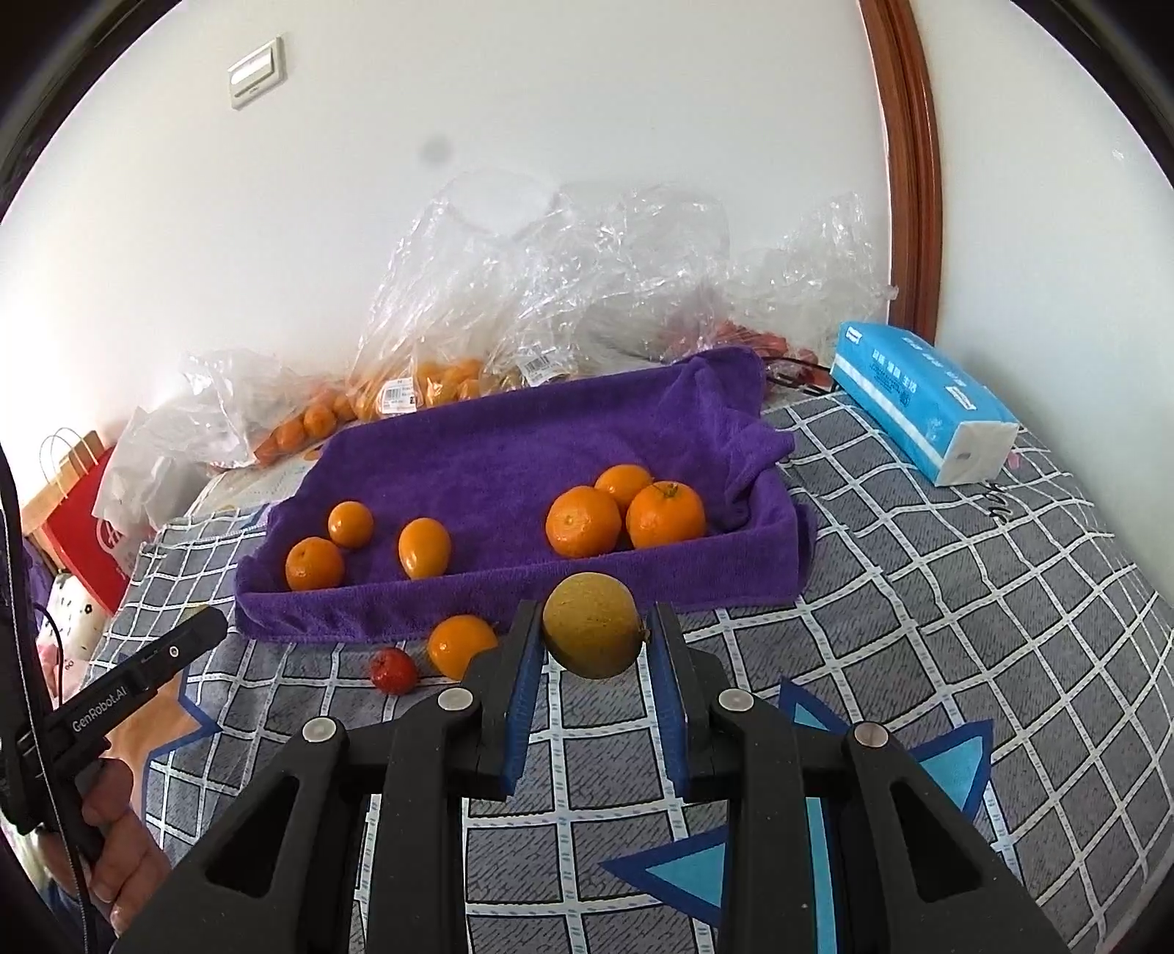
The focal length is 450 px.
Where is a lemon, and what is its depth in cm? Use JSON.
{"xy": [593, 627], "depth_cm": 10.6}
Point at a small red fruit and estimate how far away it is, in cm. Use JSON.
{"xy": [393, 671], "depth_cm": 19.1}
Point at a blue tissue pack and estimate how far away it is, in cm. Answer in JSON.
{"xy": [935, 412], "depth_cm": 23.1}
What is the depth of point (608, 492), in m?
0.258
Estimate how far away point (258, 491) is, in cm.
38.4
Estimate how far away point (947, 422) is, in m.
0.220
